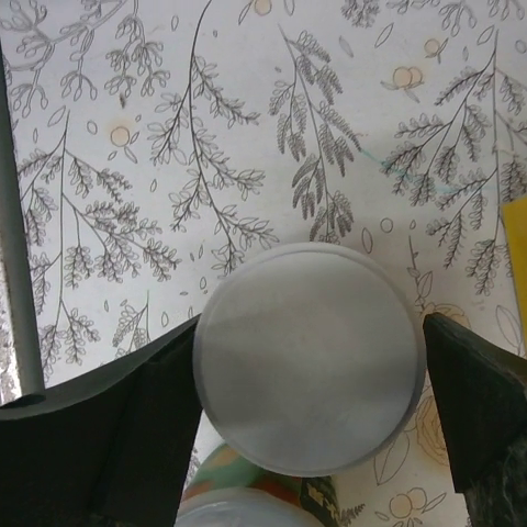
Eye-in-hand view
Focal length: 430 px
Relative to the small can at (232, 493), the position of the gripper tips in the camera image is higher.
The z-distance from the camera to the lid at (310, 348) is 12 centimeters.
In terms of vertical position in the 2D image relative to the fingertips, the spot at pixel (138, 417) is further down.
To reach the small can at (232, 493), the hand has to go left.
